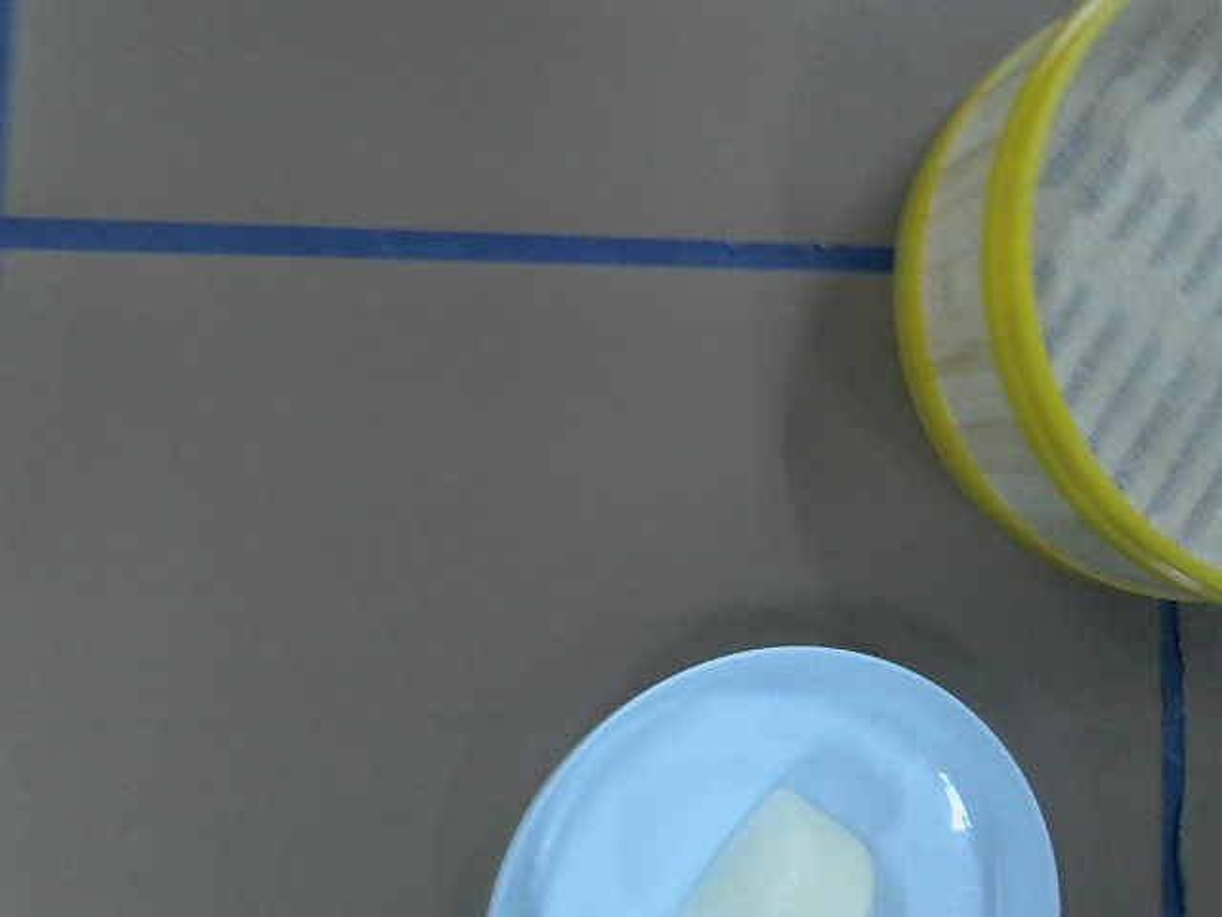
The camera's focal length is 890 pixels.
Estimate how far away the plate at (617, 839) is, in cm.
29.2
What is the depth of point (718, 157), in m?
0.300
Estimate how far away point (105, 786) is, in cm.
27.0
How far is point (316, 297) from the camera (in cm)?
28.2
